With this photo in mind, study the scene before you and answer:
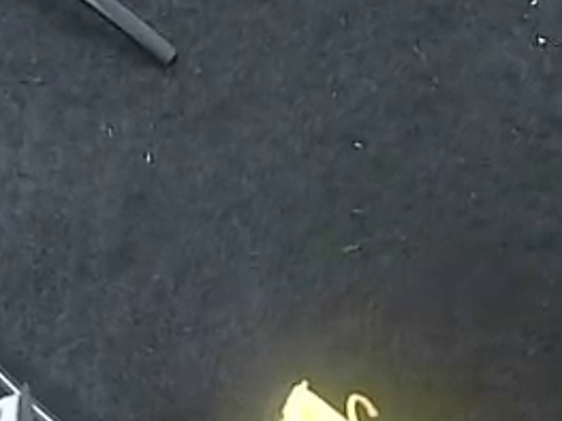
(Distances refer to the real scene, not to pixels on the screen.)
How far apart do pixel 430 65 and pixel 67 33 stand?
78mm

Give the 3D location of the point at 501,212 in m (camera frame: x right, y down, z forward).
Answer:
(0.044, 0.001, 0.208)

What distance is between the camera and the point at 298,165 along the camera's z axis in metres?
0.200

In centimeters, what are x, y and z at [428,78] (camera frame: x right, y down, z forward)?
(3.1, -2.8, 21.8)

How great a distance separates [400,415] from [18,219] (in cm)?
8.0

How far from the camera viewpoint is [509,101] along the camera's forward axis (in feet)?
0.725

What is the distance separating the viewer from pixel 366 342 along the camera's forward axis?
0.188m

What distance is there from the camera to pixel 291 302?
7.36 inches

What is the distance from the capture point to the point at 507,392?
0.629 ft

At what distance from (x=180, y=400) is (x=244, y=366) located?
0.046 feet

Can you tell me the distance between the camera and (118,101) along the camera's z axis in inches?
7.67

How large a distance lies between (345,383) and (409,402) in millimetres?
12

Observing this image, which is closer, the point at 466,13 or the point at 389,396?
the point at 389,396

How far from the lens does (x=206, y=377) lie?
0.176 metres

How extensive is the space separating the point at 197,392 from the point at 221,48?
0.245 ft

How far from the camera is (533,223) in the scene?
20.9 centimetres

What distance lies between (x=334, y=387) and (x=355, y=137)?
0.054 meters

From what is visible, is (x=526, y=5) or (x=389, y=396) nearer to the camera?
(x=389, y=396)

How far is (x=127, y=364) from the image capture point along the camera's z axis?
0.566 feet

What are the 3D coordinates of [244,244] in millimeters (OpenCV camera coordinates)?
(-7, 7, 189)
